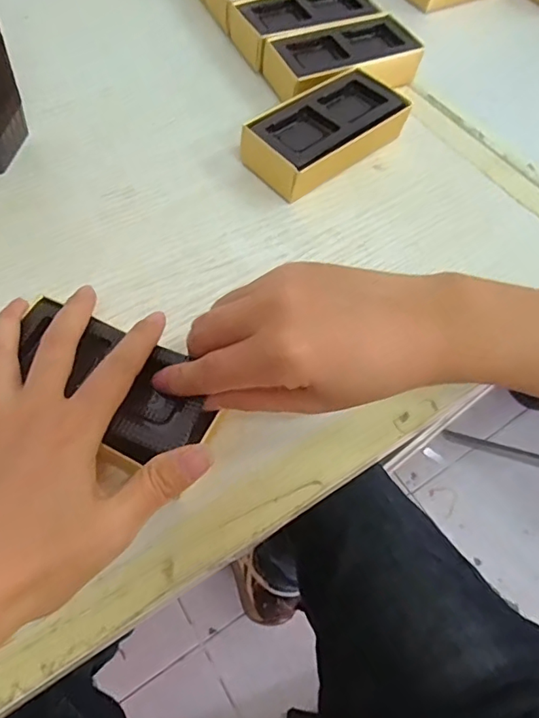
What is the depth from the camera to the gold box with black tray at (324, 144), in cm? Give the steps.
Edge pixels: (257, 177), (397, 91)
Physical span across the line of sight ≈ 11.8 cm
Span in the image = sqrt((397 - 257)^2 + (177 - 91)^2) = 164 px
Focal length ≈ 520 px
Depth = focal length * physical span / span in the image = 520 * 11.8 / 164 = 37.4 cm
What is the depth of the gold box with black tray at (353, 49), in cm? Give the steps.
Edge pixels: (263, 76), (423, 44)
Physical span across the line of sight ≈ 13.2 cm
Span in the image = sqrt((423 - 263)^2 + (76 - 44)^2) = 163 px
Depth = focal length * physical span / span in the image = 520 * 13.2 / 163 = 42.1 cm
